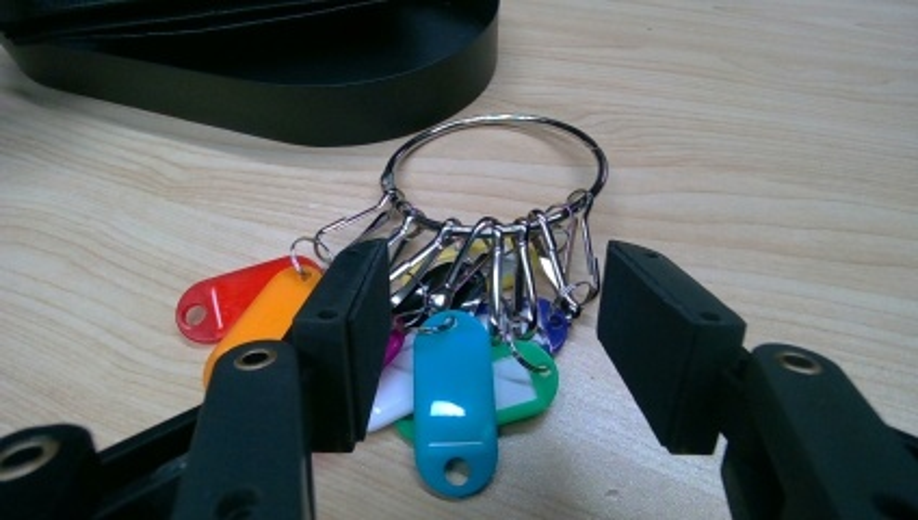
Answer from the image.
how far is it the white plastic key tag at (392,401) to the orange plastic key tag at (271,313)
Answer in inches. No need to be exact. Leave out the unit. 2
